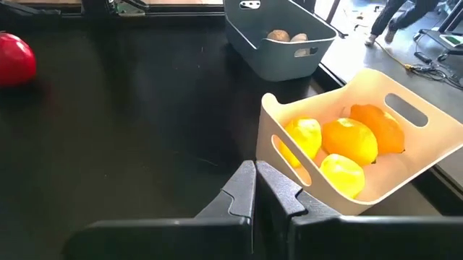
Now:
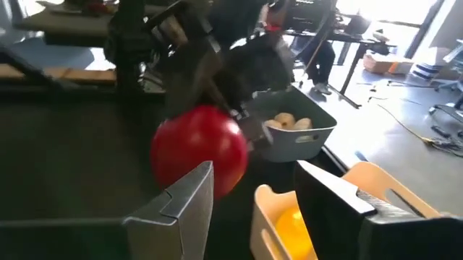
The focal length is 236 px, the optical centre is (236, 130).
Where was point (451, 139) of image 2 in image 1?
[431, 64]
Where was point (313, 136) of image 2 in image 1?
[310, 51]
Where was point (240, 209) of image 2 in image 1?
[242, 126]
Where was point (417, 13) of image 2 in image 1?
out of view
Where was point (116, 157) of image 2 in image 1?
[101, 85]
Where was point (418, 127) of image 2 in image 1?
[401, 54]
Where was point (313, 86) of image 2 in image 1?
hidden
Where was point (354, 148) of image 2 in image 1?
hidden
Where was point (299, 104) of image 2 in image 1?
[291, 18]
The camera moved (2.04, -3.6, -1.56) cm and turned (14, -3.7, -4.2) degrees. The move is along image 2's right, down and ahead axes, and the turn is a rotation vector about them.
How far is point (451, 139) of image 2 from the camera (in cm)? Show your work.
Same point in image 1: (431, 64)
Lens distortion: small
Without the rotation = (431, 64) rotated by (-14, 3.7, 4.2) degrees = (454, 136)
Disparity in x = 454 - 451 = 3 px, too small to triangulate
Depth: about 247.5 cm
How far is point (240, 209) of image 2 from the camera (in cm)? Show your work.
Same point in image 1: (242, 126)
Lens distortion: small
Without the rotation = (242, 126) rotated by (-14, 3.7, 4.2) degrees = (256, 186)
Disparity in y = 186 - 209 = -23 px
Pixels from centre = 186 - 130 = 56 px
Depth = (focal length * move down - pixels from centre * move ahead) / disparity = (236 * (-3.6) - 56 * (-1.56)) / (-23) = (-849.6 - (-87.36)) / (-23) = -762.24 / (-23) = 33.1 cm
